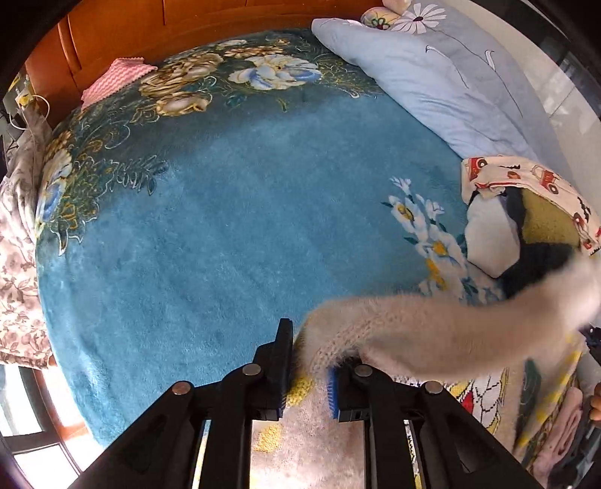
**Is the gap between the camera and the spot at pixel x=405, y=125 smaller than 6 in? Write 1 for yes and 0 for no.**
0

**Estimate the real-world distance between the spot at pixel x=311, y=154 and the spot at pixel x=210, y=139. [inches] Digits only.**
5.6

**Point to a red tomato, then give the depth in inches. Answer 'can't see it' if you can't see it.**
can't see it

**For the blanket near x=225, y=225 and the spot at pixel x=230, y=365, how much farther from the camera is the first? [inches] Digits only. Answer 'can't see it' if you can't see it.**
1.7

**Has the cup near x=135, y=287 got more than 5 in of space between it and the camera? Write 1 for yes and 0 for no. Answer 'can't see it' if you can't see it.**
can't see it

